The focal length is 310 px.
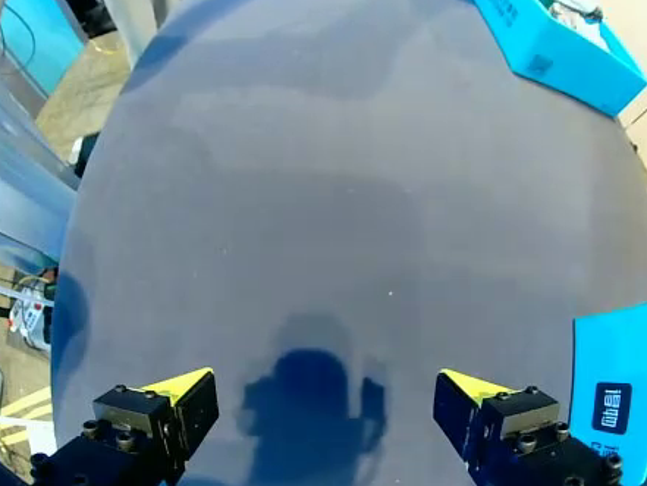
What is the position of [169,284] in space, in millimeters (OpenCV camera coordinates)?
(-158, 40, 286)

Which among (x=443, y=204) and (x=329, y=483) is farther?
(x=443, y=204)

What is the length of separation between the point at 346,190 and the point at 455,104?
0.210 metres

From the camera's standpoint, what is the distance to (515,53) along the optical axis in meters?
0.384

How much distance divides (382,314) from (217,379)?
168 mm

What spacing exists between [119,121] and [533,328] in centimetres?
60.1

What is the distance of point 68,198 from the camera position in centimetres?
55.2

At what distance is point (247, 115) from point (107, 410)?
35.5 centimetres

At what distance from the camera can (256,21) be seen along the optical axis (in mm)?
421

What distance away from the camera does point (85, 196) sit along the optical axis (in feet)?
1.039

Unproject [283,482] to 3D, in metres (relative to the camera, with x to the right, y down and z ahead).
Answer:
(-0.039, 0.227, 0.228)

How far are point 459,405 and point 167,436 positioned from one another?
0.087 m

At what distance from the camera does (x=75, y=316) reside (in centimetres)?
27.0

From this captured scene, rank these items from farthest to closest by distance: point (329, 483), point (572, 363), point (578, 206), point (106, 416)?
point (578, 206) → point (572, 363) → point (329, 483) → point (106, 416)

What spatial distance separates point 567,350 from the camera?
0.266 metres

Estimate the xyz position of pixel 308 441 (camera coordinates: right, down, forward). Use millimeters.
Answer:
(-14, 182, 243)

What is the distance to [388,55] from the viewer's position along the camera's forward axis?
1.287 ft

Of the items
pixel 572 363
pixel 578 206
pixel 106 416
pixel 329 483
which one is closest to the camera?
pixel 106 416

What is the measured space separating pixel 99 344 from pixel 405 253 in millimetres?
348

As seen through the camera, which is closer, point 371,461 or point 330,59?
point 371,461

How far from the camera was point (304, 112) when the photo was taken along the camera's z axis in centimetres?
35.2

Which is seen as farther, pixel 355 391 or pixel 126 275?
pixel 126 275

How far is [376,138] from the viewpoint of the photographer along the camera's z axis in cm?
34.1
